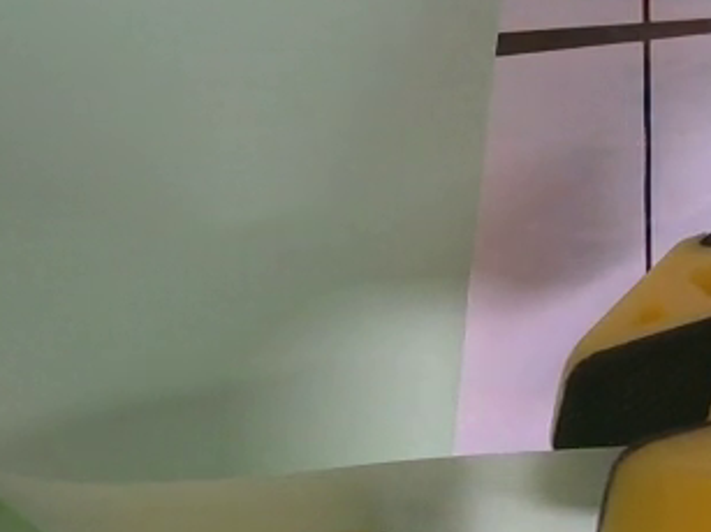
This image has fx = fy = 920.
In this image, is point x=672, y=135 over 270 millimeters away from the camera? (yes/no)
No.
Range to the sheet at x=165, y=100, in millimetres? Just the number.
103
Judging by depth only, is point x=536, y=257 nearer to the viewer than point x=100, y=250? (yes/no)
No.
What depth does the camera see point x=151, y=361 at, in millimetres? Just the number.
106
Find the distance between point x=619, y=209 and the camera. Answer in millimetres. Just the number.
198
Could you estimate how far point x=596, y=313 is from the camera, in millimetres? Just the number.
194
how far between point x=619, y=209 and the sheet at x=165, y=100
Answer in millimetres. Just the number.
124
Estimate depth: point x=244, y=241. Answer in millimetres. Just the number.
114
